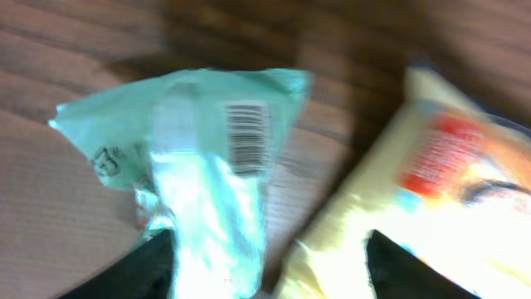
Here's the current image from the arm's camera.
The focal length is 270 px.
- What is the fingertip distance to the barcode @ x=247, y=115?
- 5 cm
